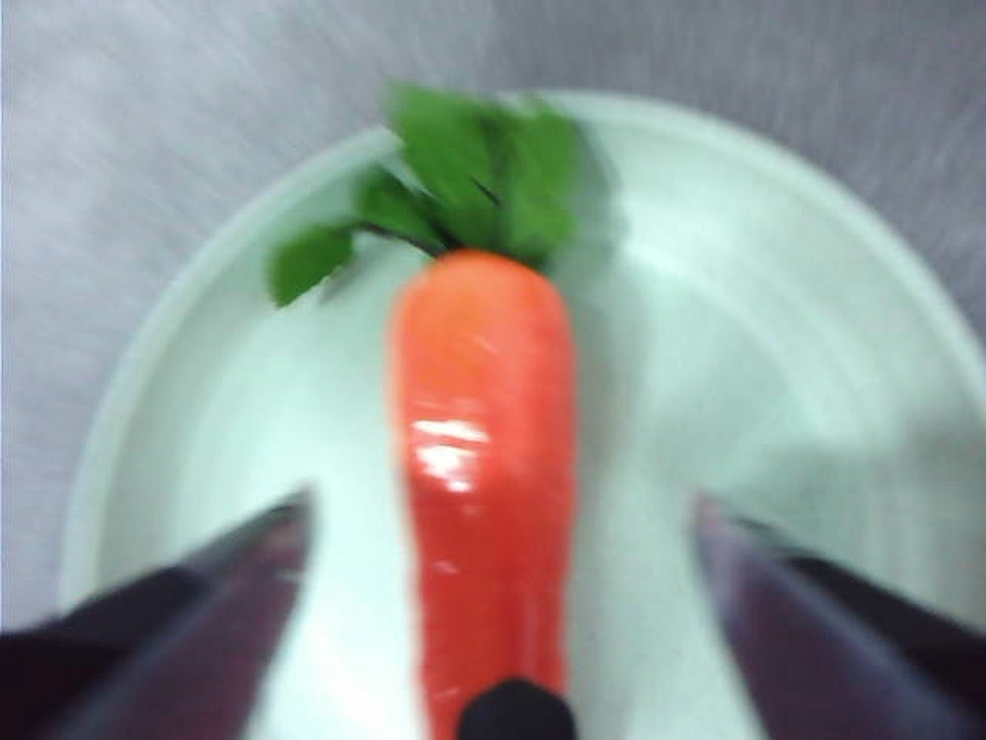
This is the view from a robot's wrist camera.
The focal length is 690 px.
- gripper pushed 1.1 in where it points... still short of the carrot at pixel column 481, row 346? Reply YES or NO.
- NO
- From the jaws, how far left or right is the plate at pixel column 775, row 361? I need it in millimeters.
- Best guess: 63 mm right.
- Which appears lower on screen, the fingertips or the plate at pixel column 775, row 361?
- The fingertips are lower in the image.
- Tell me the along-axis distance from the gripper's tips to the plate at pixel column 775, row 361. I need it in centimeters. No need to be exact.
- Roughly 4 cm ahead of the tips.
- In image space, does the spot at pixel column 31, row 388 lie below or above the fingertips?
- The spot at pixel column 31, row 388 appears above the fingertips in the image.
